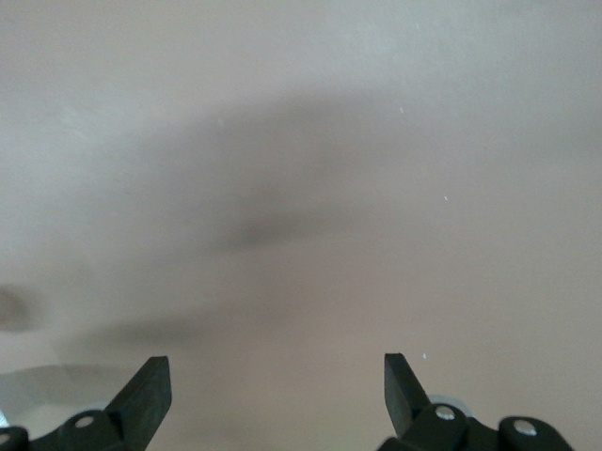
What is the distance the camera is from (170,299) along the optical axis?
19.78 inches

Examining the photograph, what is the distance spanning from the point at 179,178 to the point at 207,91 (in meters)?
0.107

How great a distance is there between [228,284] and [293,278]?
0.292 ft

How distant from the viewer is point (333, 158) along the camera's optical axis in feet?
1.323

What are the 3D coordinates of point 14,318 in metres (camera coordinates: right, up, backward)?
(-0.436, -0.138, -0.545)

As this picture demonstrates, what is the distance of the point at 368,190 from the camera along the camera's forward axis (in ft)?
1.356

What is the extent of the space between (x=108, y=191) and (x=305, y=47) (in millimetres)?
291

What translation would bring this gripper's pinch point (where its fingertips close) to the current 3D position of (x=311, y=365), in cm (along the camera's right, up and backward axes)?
(2.3, -14.1, -35.9)

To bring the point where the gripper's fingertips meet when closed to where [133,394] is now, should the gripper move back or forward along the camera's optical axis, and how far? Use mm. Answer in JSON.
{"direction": "back", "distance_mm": 46}

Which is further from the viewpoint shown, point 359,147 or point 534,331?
point 534,331

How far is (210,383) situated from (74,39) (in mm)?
484

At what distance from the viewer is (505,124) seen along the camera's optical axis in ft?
1.216

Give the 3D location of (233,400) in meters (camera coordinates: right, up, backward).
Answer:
(-0.109, -0.273, -0.567)

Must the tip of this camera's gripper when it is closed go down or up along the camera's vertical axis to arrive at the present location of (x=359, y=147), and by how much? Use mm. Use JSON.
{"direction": "up", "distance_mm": 146}

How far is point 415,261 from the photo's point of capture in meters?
0.441

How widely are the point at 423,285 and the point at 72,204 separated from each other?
0.455 meters

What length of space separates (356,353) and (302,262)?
0.159 metres

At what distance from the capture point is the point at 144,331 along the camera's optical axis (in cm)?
53.0

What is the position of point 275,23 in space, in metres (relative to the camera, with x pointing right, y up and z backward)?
(-0.028, 0.201, -0.356)

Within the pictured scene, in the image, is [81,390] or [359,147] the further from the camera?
[81,390]

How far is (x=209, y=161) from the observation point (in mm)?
419

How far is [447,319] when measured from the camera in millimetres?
469

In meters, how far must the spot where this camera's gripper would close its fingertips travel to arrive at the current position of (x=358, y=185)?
0.280

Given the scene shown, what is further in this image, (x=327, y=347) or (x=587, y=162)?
(x=327, y=347)

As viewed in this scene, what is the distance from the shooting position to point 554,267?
0.425m

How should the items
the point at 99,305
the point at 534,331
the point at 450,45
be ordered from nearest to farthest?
the point at 450,45 → the point at 534,331 → the point at 99,305

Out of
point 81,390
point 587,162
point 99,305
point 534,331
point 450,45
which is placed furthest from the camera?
point 81,390
